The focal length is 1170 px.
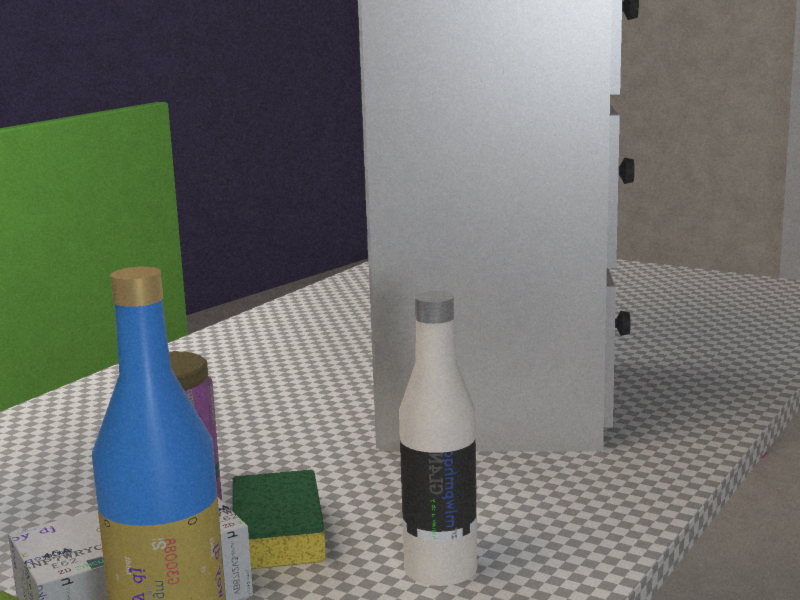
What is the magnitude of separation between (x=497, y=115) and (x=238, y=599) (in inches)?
19.24

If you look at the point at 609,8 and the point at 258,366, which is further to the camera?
the point at 258,366

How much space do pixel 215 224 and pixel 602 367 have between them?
3.766 metres

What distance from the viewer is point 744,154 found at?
4.194 m

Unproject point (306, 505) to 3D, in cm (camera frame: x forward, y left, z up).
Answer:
(99.8, 8.0, -17.6)

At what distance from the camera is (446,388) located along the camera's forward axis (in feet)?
2.929

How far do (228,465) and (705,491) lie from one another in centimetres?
46.1

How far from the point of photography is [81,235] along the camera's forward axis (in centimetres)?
280.0

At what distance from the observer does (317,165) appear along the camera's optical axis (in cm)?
516.8

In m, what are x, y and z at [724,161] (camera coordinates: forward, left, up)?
(4.250, -1.181, 0.504)

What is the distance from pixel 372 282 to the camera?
113.5 centimetres

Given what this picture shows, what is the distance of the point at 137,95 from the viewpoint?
4371 millimetres

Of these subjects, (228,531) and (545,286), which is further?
(545,286)

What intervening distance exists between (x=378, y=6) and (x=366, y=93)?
79mm

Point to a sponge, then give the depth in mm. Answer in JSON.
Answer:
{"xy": [281, 517], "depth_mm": 978}

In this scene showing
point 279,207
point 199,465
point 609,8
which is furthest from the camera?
point 279,207

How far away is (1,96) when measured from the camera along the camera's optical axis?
12.948ft

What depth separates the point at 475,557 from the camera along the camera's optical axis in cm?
94.4
